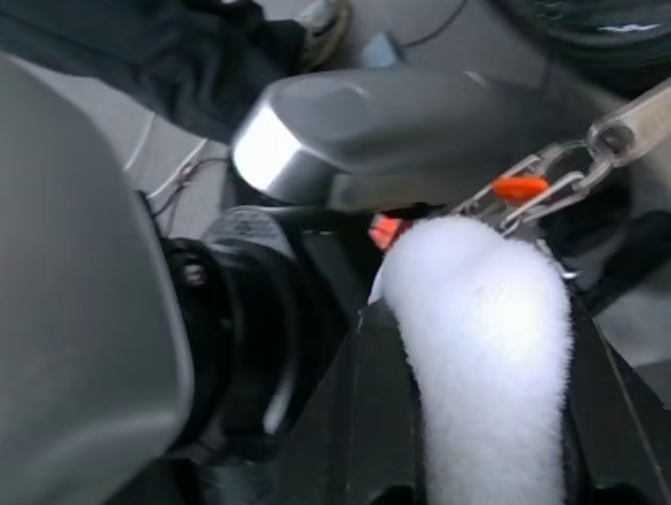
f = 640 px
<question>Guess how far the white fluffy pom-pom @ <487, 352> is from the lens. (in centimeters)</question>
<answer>6.9</answer>
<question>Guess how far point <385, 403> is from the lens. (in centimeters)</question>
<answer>6.6</answer>
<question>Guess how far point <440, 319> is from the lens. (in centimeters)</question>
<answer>7.4</answer>
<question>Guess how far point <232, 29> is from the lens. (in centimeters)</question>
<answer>92.8</answer>
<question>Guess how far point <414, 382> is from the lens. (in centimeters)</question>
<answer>7.1</answer>
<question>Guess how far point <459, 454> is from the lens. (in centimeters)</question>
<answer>6.6</answer>
